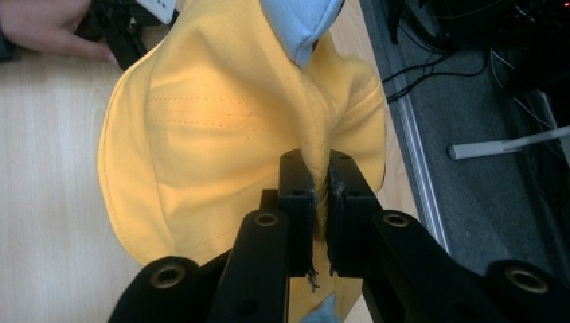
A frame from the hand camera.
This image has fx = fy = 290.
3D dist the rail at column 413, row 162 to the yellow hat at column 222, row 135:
53.9 inches.
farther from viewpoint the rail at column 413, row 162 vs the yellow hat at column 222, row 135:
The rail.
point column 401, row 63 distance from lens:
57.1 inches.
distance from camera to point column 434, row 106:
57.7 inches.
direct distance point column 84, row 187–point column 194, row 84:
12.6 inches.
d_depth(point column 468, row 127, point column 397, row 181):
39.0 inches.
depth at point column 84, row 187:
14.2 inches.
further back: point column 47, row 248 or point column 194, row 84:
Point column 47, row 248.
